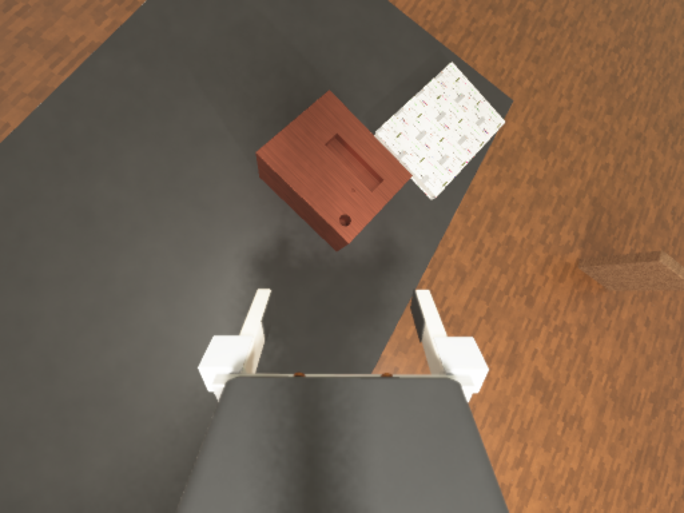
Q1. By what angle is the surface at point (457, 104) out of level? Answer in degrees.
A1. 0

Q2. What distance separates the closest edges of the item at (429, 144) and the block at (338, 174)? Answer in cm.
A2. 4.8

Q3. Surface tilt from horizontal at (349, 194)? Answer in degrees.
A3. 1

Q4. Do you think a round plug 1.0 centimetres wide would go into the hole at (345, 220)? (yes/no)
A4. Yes.

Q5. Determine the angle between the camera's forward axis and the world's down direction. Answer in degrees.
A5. 14

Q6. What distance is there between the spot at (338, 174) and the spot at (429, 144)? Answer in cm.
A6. 20.6

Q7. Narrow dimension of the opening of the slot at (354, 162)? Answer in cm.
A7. 2.5

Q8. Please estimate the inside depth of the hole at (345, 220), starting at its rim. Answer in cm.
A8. 2.7

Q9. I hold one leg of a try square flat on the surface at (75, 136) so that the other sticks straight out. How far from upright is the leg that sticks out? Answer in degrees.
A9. 0

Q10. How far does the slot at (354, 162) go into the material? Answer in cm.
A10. 1.2

